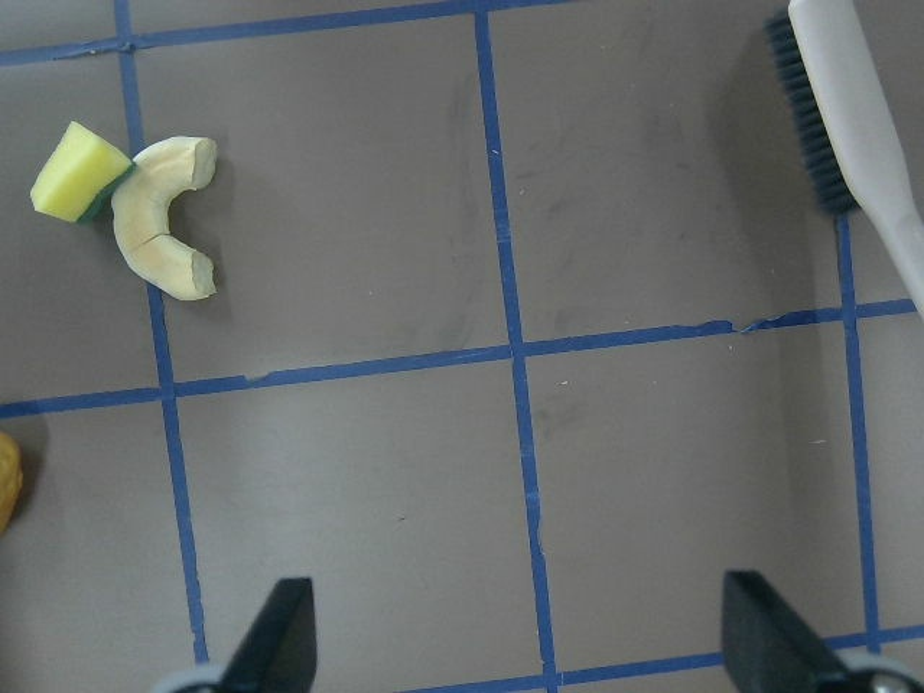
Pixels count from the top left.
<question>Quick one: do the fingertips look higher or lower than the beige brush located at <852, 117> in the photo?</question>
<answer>Lower</answer>
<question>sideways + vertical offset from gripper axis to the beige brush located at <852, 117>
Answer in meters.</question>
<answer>Right: 0.227 m; up: 0.176 m</answer>
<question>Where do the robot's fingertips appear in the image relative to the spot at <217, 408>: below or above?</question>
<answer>Below</answer>
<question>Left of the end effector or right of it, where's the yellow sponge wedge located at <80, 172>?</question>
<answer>Left</answer>
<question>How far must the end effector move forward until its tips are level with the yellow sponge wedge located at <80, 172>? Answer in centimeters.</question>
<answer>26.4 cm</answer>
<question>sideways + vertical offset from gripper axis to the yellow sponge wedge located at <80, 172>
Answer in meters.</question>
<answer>Left: 0.250 m; up: 0.142 m</answer>
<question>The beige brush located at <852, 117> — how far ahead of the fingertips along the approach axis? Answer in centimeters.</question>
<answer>26.7 cm</answer>
